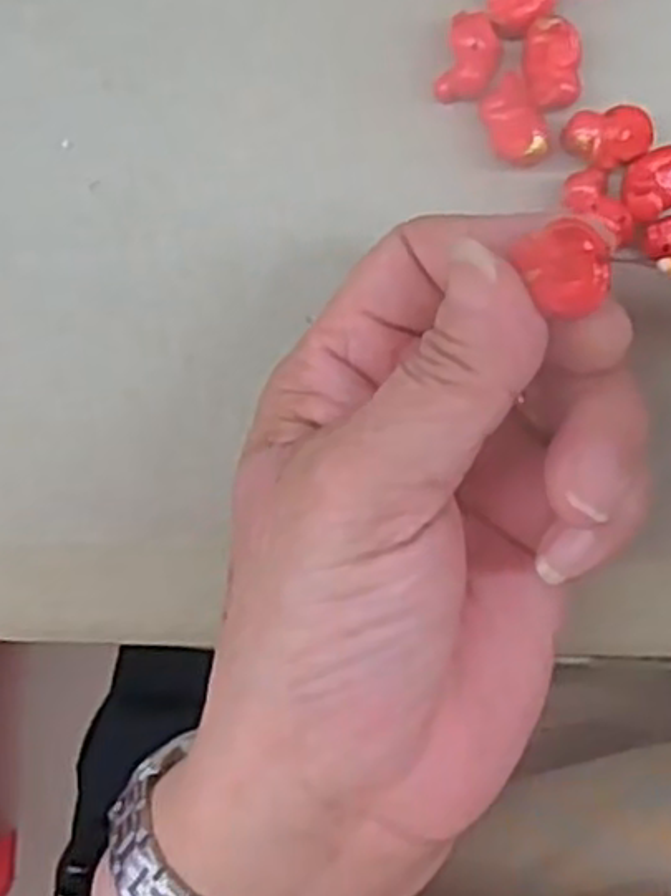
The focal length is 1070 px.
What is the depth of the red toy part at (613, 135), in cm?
25.3
